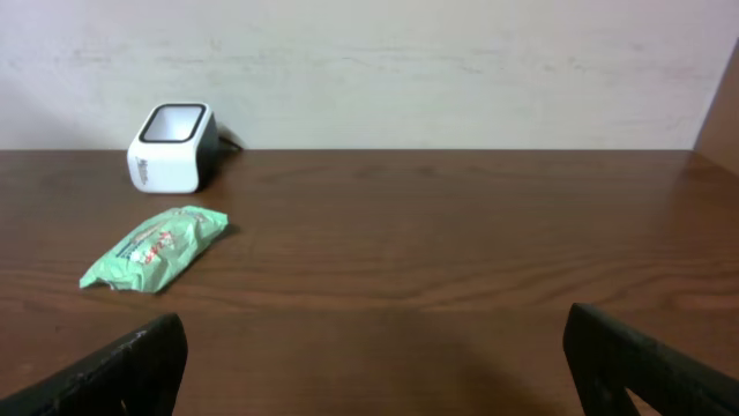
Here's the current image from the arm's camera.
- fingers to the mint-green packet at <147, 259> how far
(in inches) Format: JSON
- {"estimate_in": 11.9}
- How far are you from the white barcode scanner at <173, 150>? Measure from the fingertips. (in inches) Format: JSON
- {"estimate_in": 17.6}
